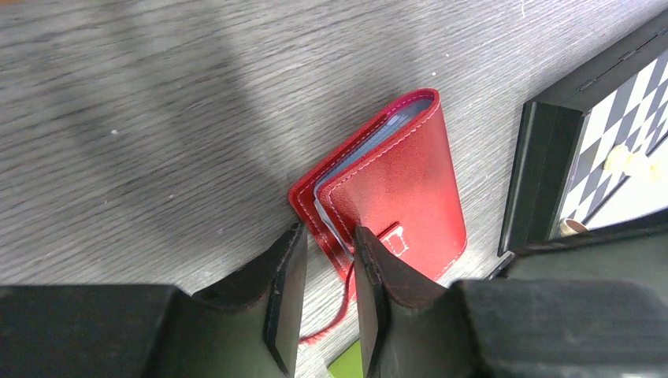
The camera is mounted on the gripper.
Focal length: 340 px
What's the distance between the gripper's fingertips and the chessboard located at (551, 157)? 191 mm
